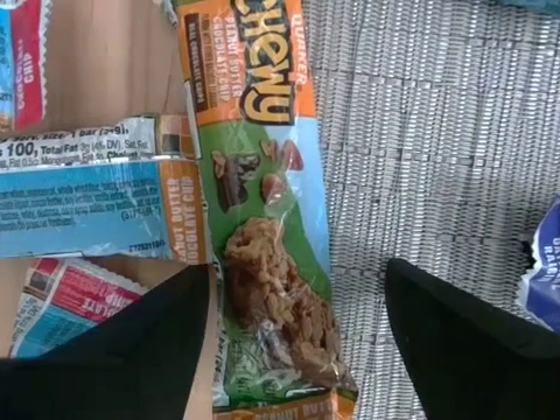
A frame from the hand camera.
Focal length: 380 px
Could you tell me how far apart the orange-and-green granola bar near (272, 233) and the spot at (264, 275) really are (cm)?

1.0

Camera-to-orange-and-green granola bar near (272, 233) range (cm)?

8.8

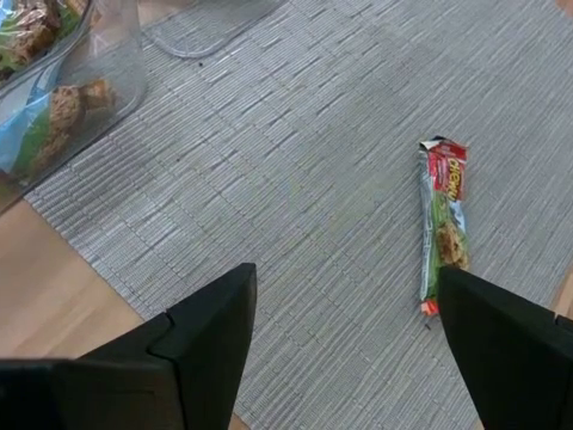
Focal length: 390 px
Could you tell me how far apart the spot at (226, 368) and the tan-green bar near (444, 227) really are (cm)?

23.5

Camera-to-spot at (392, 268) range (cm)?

28.0

